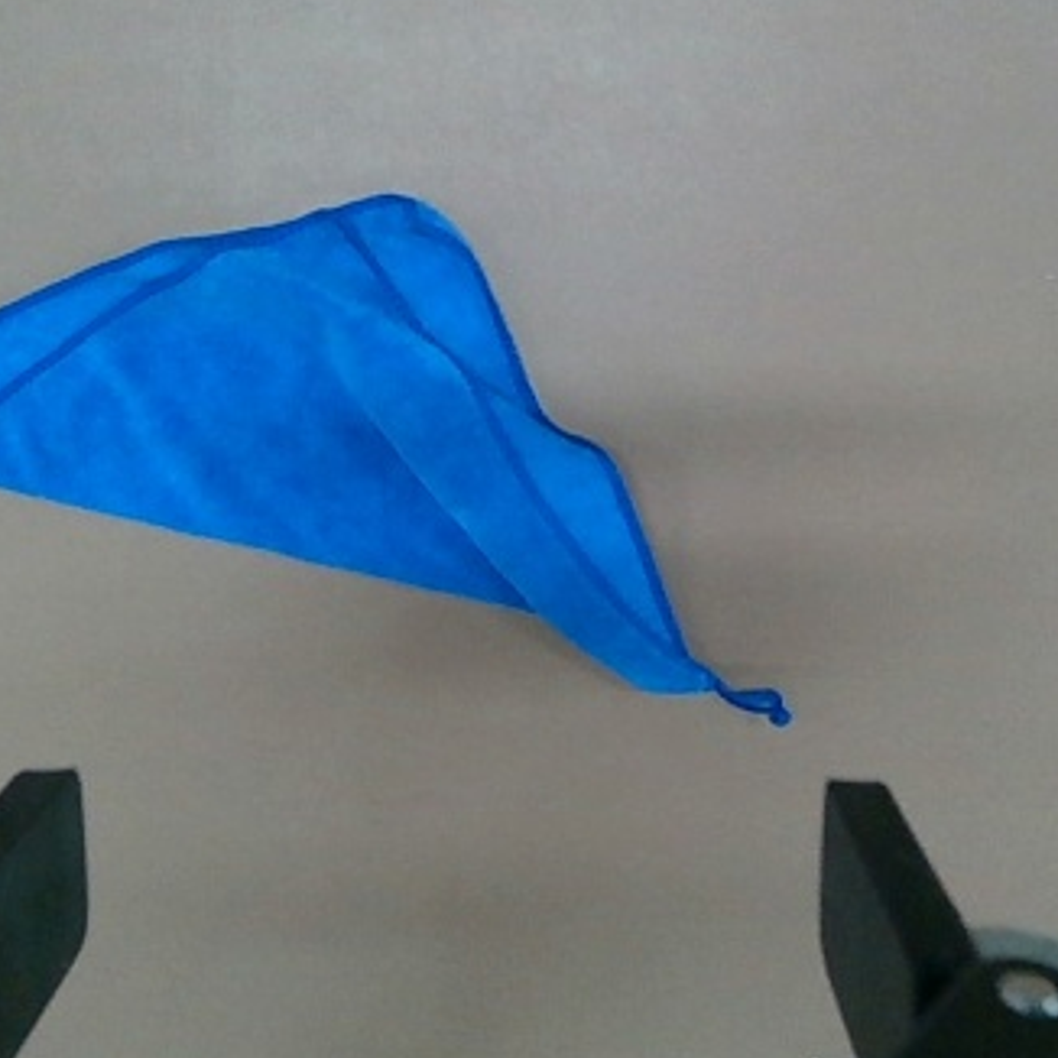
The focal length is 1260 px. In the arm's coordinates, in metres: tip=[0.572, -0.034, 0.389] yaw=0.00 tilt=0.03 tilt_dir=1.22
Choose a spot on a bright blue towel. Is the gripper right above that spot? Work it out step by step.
Bright blue towel: pixel (303, 391)
Spot straight below the gripper: (504, 414)
Error right in the image ≈ -0.086 m
Error up in the image ≈ 0.009 m
Image right, in the arm's axes = (cos(yaw), sin(yaw)) = (cos(0.00), sin(0.00)) = (1.000, 0.000)
Image up, in the arm's axes = (-sin(yaw), cos(yaw)) = (0.000, 1.000)
Move = error right × image right + error up × image up = -0.086 × (1.000, 0.000) + 0.009 × (0.000, 1.000) = (-0.086, 0.009) m
New position = tip + move = (0.572, -0.034) + (-0.086, 0.009) = (0.486, -0.025) m
Distance to move = √((-0.086)² + 0.009²) = 0.086 m
Lined up (within 0.02 m)? 0.086 ≥ 0.02, so no
